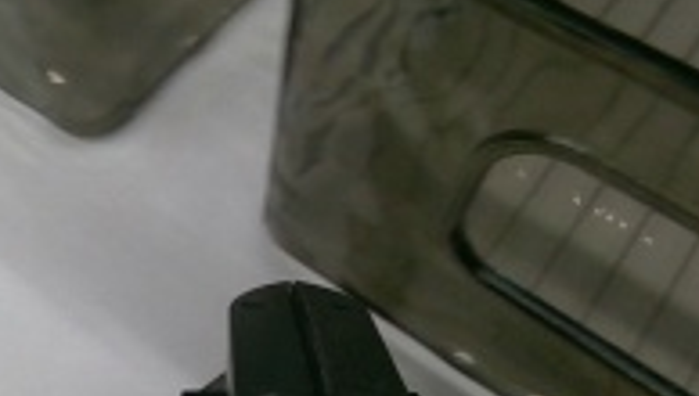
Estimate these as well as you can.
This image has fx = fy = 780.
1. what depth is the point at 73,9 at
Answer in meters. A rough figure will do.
0.13
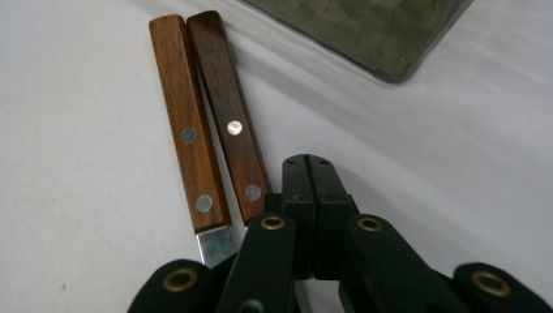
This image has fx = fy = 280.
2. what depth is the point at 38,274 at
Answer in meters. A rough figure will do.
0.10
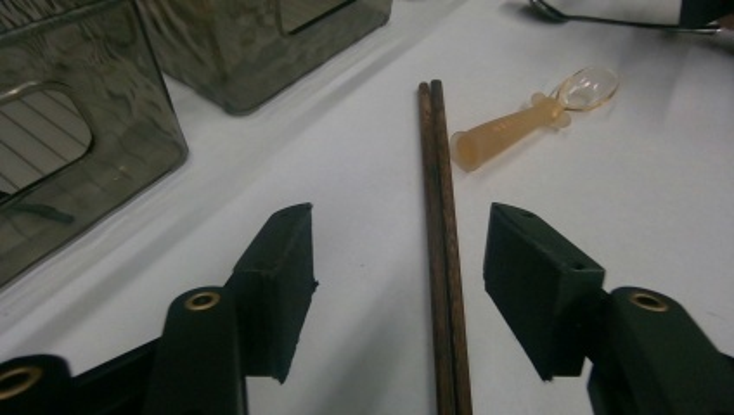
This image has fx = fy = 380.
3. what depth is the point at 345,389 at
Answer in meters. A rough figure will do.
0.13
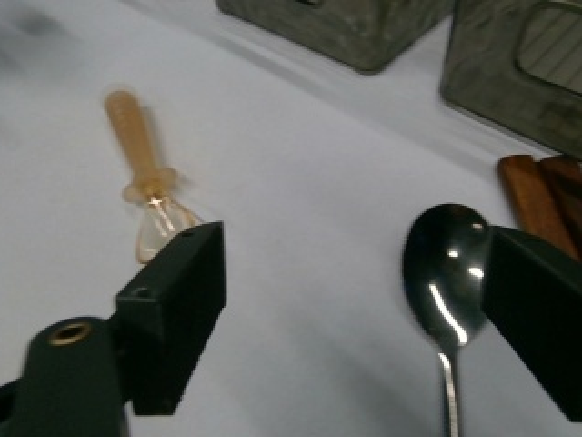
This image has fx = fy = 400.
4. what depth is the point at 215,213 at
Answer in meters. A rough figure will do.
0.19
